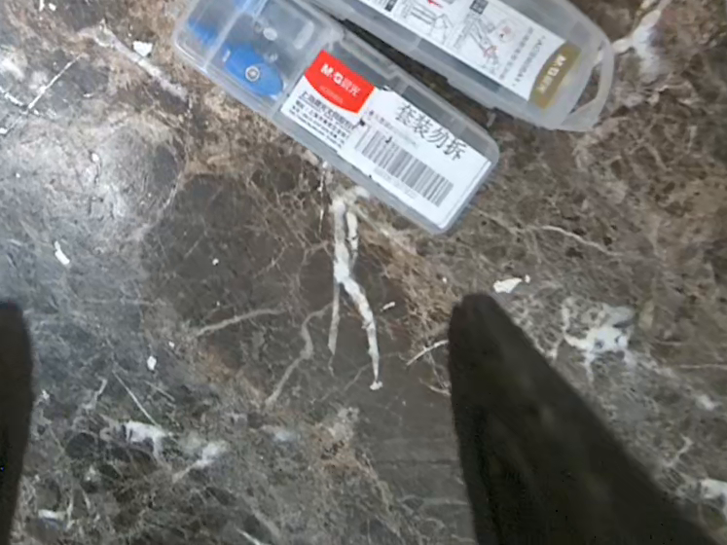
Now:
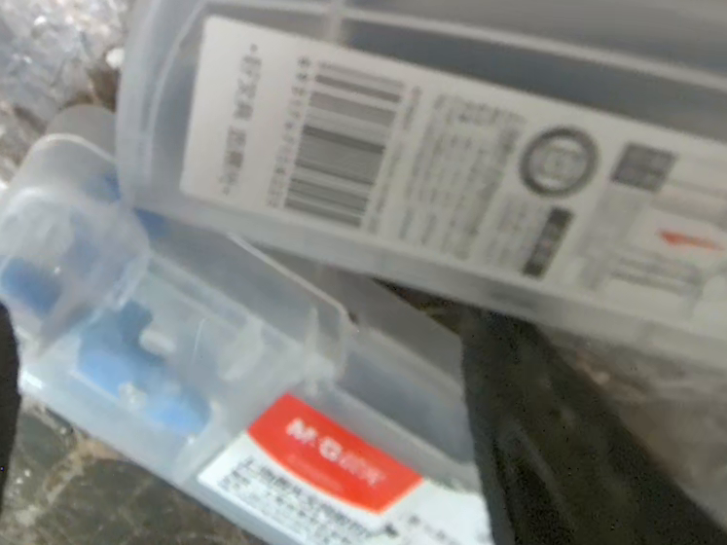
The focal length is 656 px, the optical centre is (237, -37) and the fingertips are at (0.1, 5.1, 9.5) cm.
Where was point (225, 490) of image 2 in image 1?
[292, 114]
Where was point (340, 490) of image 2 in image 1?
[341, 101]
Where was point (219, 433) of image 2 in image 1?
[292, 80]
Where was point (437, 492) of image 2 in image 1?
[380, 94]
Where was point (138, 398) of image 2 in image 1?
[257, 72]
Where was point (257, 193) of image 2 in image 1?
out of view
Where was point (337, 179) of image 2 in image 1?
out of view
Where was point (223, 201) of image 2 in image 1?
out of view
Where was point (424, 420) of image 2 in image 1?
[374, 59]
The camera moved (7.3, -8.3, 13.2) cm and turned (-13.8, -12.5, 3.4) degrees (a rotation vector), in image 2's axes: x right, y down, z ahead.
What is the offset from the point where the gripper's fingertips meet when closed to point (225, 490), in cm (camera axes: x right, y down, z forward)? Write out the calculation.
Same point in image 1: (292, 114)
Lens distortion: small
With the camera's turn undone = (292, 114) rotated by (13.8, 12.5, -3.4) degrees = (443, -52)
Disparity in y = -52 - 490 = -542 px
Pixels from centre = -52 - (-37) = -15 px
Depth = (focal length * move down - pixels from centre * move ahead) / disparity = (656 * (-8.3) - (-15) * 13.2) / (-542) = (-5444.8 - (-198)) / (-542) = -5246.8 / (-542) = 9.7 cm
Right of the camera ~ -0.2 cm
Down from the camera ~ 7.3 cm
Offset = (right, down, depth) - fingertips = (-0.2, 7.3, 9.7) - (0.1, 5.1, 9.5) = (-0.3, 2.2, 0.2) cm
Between the fingers? no
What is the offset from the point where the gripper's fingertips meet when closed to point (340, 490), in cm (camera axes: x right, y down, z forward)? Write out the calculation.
Same point in image 1: (341, 101)
Lens distortion: small
With the camera's turn undone = (341, 101) rotated by (13.8, 12.5, -3.4) degrees = (496, -67)
Disparity in y = -67 - 490 = -557 px
Pixels from centre = -67 - (-37) = -30 px
Depth = (focal length * move down - pixels from centre * move ahead) / disparity = (656 * (-8.3) - (-30) * 13.2) / (-557) = (-5444.8 - (-396)) / (-557) = -5048.8 / (-557) = 9.1 cm
Right of the camera ~ 1.4 cm
Down from the camera ~ 6.8 cm
Offset = (right, down, depth) - fingertips = (1.4, 6.8, 9.1) - (0.1, 5.1, 9.5) = (1.3, 1.7, -0.4) cm
Between the fingers? maybe
